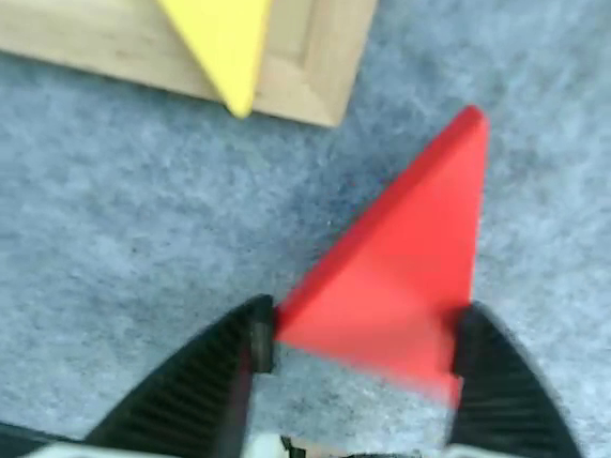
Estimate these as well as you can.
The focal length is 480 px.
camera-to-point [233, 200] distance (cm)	11.5
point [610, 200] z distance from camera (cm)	11.1
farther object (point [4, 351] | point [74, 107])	point [4, 351]
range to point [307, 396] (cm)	16.0
